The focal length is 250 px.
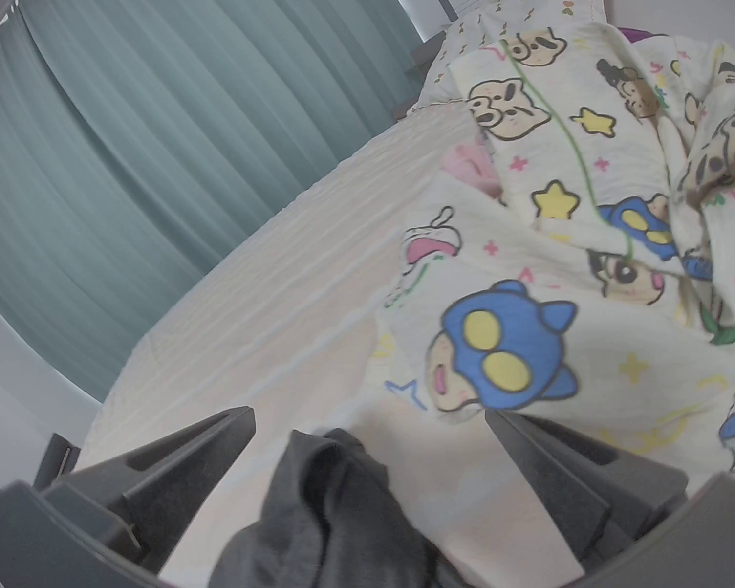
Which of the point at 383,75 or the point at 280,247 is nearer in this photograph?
the point at 280,247

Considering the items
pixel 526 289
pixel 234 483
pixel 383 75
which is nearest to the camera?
pixel 526 289

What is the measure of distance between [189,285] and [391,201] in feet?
4.341

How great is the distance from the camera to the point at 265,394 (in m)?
0.209

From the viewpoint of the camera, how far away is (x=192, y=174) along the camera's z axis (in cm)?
98.0

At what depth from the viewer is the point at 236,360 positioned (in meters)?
0.281

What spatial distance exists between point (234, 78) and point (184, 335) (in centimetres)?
111.5

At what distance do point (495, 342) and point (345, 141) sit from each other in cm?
130.5

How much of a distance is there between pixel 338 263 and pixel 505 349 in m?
0.250

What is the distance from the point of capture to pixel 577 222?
3.36 inches

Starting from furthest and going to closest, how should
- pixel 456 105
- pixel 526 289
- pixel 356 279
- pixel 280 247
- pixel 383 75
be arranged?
1. pixel 383 75
2. pixel 456 105
3. pixel 280 247
4. pixel 356 279
5. pixel 526 289

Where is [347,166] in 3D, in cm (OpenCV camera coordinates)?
(-6.4, -40.4, 74.8)

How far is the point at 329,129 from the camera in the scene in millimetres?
1072

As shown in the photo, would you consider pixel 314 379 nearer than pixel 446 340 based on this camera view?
No

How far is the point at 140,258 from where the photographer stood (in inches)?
41.47

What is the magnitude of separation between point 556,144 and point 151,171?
1480 millimetres

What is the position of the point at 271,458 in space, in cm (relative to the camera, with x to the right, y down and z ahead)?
(-6.8, 11.8, 15.7)

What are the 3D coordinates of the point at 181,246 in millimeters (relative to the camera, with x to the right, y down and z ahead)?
(-956, -236, 1104)

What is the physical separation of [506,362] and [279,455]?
0.163 meters

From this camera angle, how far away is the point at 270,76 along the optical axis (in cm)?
86.7

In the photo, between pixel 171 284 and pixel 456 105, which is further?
pixel 171 284

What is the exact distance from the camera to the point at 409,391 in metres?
0.135

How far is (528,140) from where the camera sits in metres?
0.097
